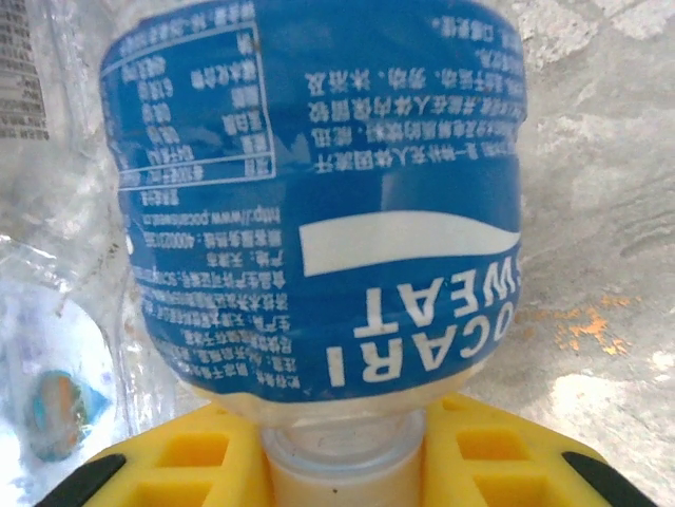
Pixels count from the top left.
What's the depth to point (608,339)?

96mm

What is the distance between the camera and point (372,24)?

42mm

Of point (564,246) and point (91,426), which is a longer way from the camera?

Point (91,426)

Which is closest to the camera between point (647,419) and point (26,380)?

Point (647,419)

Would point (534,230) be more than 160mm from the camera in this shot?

No

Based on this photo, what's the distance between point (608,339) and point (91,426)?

160mm

